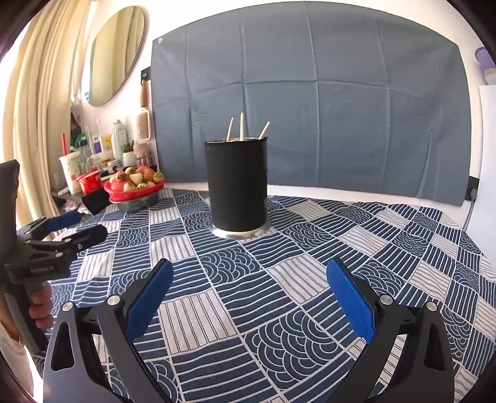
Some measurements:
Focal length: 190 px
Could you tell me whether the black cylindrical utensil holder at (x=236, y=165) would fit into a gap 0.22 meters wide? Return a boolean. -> True
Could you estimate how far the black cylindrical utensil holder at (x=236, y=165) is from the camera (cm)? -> Approximately 28.3 centimeters
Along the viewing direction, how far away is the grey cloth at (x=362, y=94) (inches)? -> Approximately 14.8 inches
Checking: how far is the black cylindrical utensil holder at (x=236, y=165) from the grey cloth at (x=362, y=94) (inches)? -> Approximately 16.2 inches
